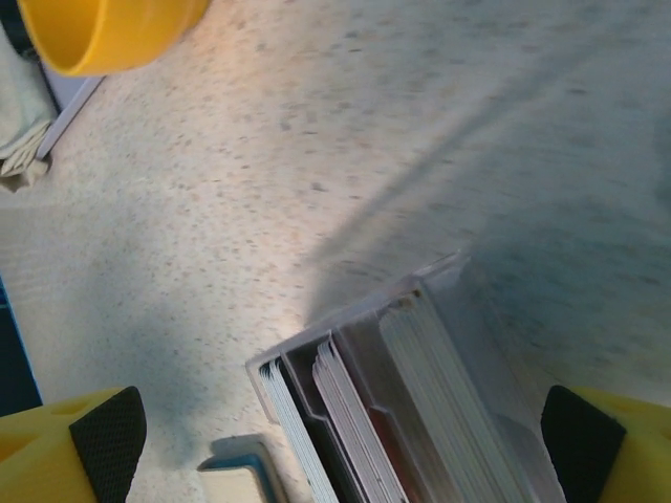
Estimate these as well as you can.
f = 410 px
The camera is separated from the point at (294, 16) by 6.5 in.
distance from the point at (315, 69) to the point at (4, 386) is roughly 32.2 in
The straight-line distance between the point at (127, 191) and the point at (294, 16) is 7.7 in.
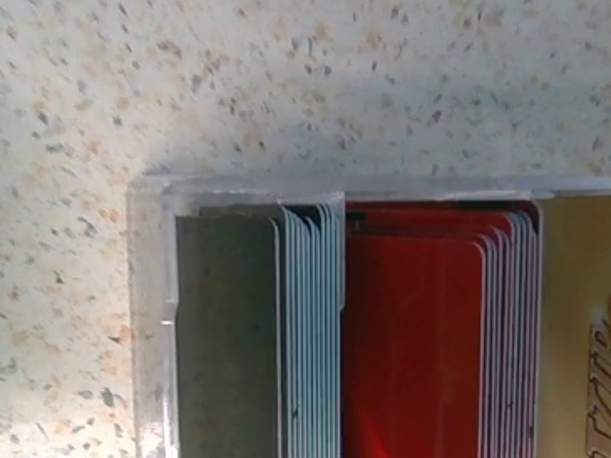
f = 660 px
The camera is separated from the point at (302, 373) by 4.6 in.
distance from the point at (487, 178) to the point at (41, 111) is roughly 4.6 in
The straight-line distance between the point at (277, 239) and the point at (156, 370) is 3.1 in.
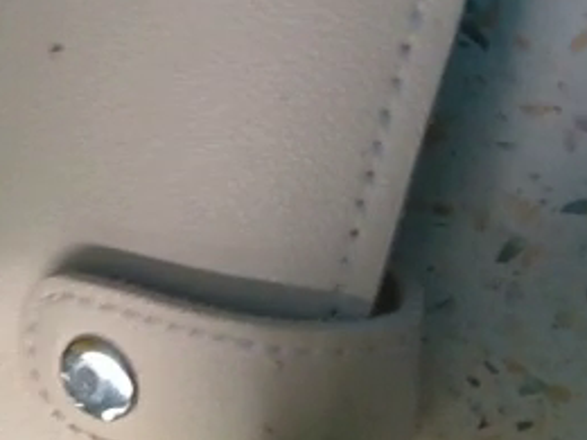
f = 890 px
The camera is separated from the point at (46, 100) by 3.6 in.
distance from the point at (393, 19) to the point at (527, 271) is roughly 1.2 in
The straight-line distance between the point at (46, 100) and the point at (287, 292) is 1.3 in.
